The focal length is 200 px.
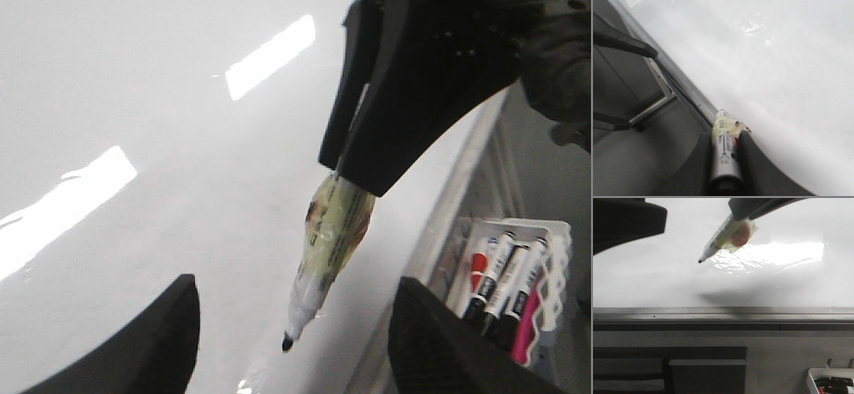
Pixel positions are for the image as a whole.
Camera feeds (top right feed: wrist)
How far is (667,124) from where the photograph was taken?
125.4 centimetres

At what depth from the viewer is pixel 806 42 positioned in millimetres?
209

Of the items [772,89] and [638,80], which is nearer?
[772,89]

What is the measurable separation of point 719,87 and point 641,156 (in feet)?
3.501

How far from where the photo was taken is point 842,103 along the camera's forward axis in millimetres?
193

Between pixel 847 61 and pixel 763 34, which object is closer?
pixel 847 61

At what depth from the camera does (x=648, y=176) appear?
108.5cm

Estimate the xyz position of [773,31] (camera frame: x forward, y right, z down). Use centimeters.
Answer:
(23.0, 5.5, -7.1)

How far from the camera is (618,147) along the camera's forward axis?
1.200 metres

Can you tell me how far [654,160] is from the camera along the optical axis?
3.733 ft

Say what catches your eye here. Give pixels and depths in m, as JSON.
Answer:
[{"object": "pen", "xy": [723, 157], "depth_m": 0.093}]

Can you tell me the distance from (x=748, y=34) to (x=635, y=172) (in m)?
1.123

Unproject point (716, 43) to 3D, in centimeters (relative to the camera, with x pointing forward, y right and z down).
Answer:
(27.8, -1.2, -6.9)

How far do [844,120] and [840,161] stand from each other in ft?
0.133

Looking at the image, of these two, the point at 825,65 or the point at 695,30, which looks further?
the point at 695,30

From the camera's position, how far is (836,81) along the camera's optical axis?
195 millimetres

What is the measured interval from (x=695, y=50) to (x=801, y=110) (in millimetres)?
175

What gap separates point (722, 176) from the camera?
3.26 inches
